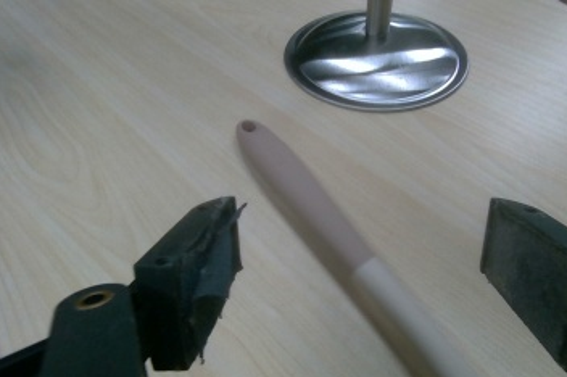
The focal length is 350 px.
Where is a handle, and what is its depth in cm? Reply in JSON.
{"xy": [308, 202], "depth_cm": 19.6}
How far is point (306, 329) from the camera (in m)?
0.156
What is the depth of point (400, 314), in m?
0.159
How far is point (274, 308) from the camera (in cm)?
16.2
